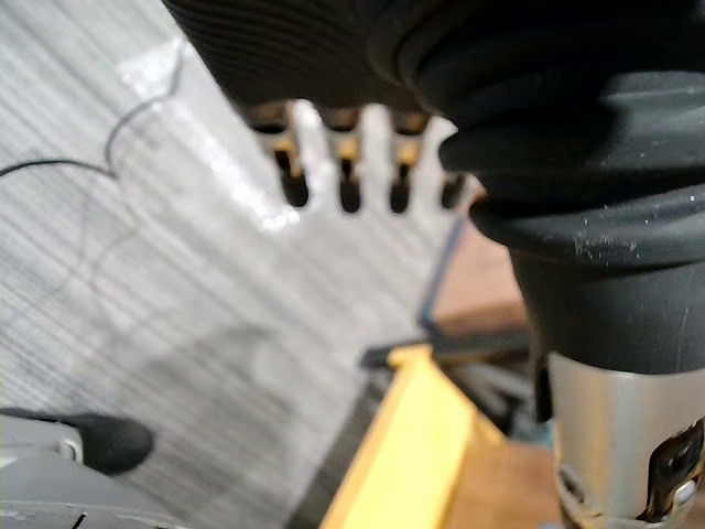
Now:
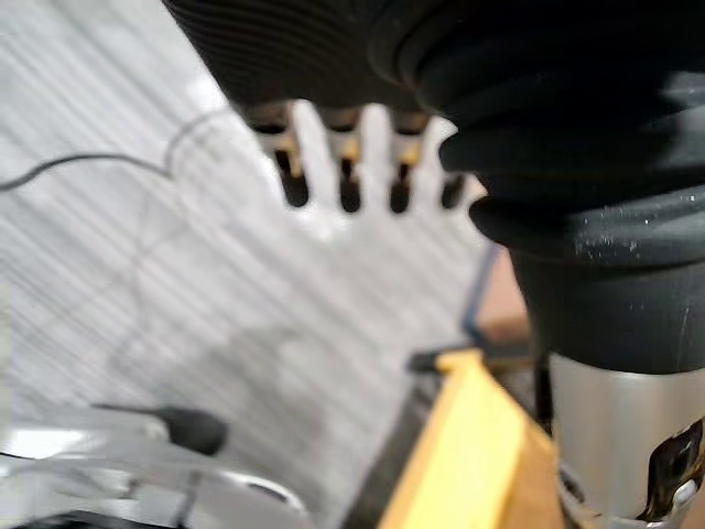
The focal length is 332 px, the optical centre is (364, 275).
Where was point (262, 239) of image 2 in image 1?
[203, 231]
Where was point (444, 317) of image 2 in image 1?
[400, 312]
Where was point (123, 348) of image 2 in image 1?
[39, 351]
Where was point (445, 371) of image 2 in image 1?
[396, 367]
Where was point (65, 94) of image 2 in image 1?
out of view
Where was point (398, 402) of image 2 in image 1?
[350, 399]
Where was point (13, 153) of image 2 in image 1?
out of view
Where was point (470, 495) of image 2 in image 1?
[415, 491]
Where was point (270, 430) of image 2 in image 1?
[210, 434]
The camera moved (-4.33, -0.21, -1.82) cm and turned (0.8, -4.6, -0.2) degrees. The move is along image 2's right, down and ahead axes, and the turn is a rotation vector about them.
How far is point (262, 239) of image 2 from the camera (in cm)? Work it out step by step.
Same point in image 1: (203, 231)
Lens distortion: small
Without the rotation = (203, 231) rotated by (-0.8, 4.6, 0.2) degrees = (235, 237)
Shift in x = 235 − 262 = -27 px
Pixels from centre = 235 − 364 = -129 px
Depth = (focal length × move right − pixels from centre × move ahead) ÷ shift = (332 × (-4.33) − (-129) × (-1.82)) ÷ (-27) = (-1437.56 − 234.78) ÷ (-27) = -1672.34 ÷ (-27) = 61.9 cm
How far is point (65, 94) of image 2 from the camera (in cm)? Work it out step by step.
Same point in image 1: out of view, so can't triangulate
Depth ≈ 53.2 cm
